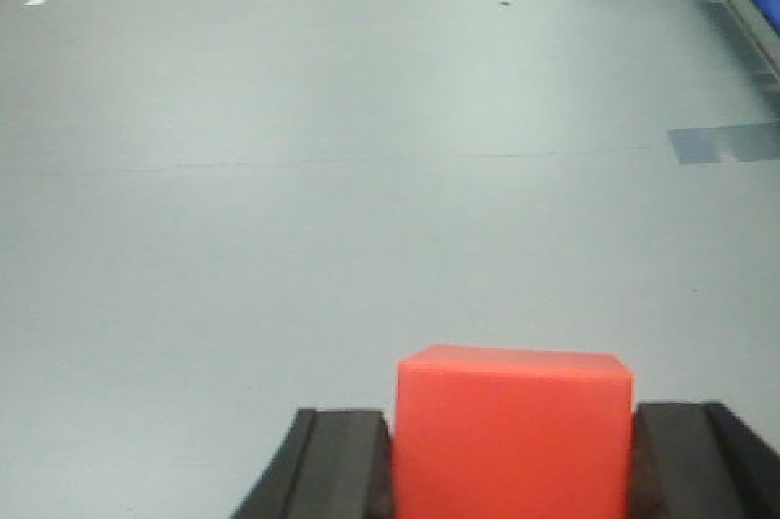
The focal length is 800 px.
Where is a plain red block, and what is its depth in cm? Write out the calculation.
Position in the image: (510, 438)
Opposite edges: (393, 474), (624, 486)
Size in pixels = sqrt((624 - 393)**2 + (486 - 474)**2) = 231 px
Real size ~ 3.0 cm
Distance = focal length * real size / size in pixels = 800 * 3.0 / 231 = 10.4 cm
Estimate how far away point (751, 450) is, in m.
0.096
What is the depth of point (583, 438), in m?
0.104
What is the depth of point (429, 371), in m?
0.105
